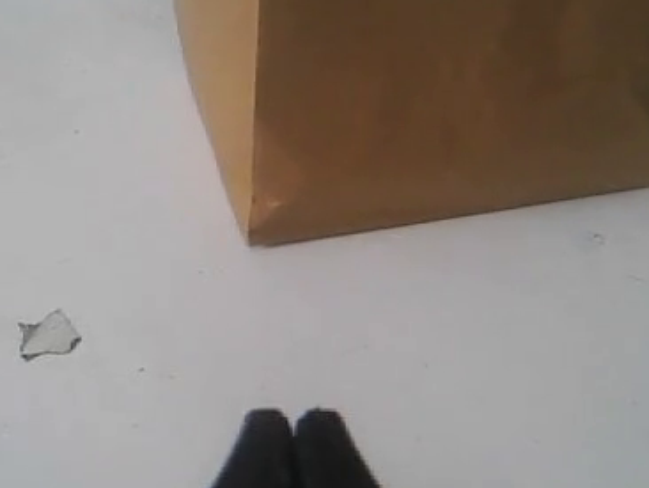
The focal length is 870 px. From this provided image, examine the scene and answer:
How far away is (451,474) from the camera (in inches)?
10.93

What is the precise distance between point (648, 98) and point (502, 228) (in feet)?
0.249

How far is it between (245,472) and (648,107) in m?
0.310

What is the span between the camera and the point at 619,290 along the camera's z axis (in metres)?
0.349

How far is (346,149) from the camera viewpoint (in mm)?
326

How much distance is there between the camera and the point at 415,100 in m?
0.320

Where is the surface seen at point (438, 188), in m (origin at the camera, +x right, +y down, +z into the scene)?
(0.046, -0.022, 0.356)

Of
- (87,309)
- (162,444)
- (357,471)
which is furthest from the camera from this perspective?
(87,309)

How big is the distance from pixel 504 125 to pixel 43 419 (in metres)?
0.201

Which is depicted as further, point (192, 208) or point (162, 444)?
point (192, 208)

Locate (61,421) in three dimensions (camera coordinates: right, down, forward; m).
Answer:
(-0.086, 0.058, 0.281)

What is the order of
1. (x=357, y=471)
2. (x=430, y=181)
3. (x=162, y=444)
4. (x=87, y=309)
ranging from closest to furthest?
(x=357, y=471)
(x=162, y=444)
(x=87, y=309)
(x=430, y=181)

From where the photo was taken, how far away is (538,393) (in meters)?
0.306

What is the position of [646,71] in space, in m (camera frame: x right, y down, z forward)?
(0.124, -0.067, 0.346)

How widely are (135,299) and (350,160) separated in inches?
3.79

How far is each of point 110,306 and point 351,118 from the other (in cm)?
11.3

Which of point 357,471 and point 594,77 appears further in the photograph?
point 594,77

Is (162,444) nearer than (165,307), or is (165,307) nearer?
(162,444)

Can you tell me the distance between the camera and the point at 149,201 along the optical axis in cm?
36.8

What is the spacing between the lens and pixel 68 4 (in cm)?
49.3

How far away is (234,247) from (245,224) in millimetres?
13

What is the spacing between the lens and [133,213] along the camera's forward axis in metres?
0.362

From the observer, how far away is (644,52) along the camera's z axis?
339mm
